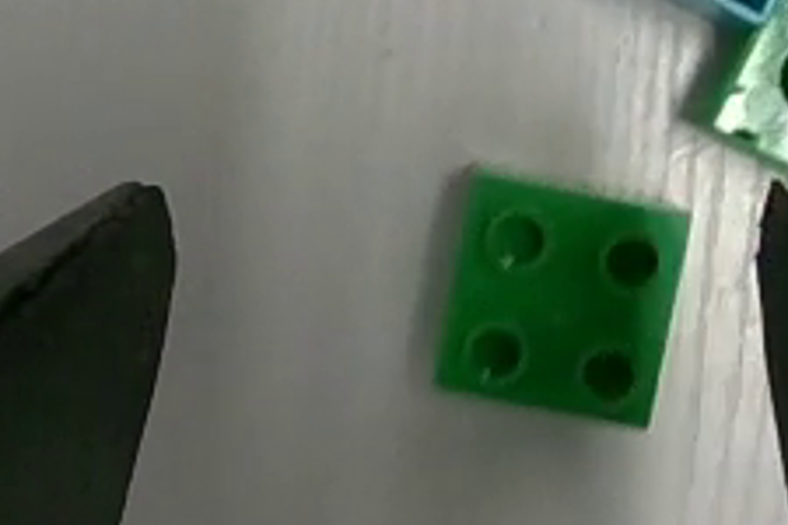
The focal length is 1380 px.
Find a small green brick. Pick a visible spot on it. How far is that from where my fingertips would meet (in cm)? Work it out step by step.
Where the fingertips would meet: at (460, 223), depth ~ 14.9 cm
Small green brick: at (569, 278), depth ~ 19.3 cm
Ahead = object depth - fingertip depth = 19.3 - 14.9 = 4.4 cm
Right of the fingertips ~ 1.3 cm
Down from the fingertips ~ 1.3 cm
Straight-line distance = sqrt(ahead**2 + right**2 + down**2) = sqrt(4.4**2 + 1.3**2 + 1.3**2) = 4.8 cm
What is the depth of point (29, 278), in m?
0.113
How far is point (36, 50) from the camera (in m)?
0.208
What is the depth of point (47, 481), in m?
0.112
